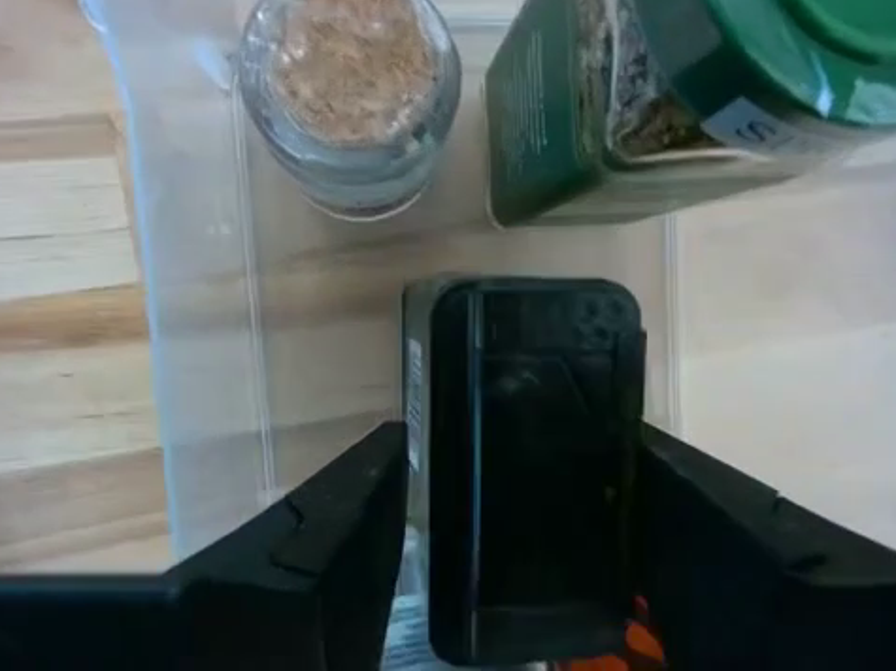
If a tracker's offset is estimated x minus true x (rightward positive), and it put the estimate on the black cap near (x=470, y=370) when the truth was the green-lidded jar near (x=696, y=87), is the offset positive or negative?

Negative.

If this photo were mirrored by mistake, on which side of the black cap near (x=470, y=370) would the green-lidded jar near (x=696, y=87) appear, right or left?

Left.

